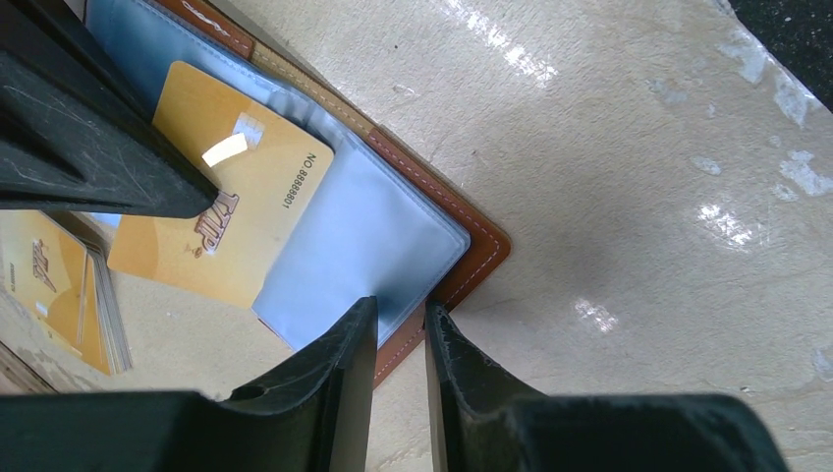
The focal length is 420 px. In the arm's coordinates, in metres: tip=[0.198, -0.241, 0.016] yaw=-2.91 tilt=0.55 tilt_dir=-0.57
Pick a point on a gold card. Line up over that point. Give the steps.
Gold card: at (236, 196)
Spot straight below the gripper: (402, 306)
Gap right in the image: about -0.058 m
Gap up in the image: about 0.035 m
Image right, in the arm's axes = (cos(yaw), sin(yaw)) = (cos(-2.91), sin(-2.91)) = (-0.973, -0.230)
Image up, in the arm's axes = (-sin(yaw), cos(yaw)) = (0.230, -0.973)
Move = gap right * image right + gap up * image up = -0.058 * (-0.973, -0.230) + 0.035 * (0.230, -0.973) = (0.064, -0.021) m
Target = tip + move = (0.198, -0.241) + (0.064, -0.021) = (0.262, -0.262) m
Length of the move = sqrt(0.064^2 + (-0.021)^2) = 0.067 m
Lined up to begin with (within 0.02 m)? 0.067 >= 0.02, so no
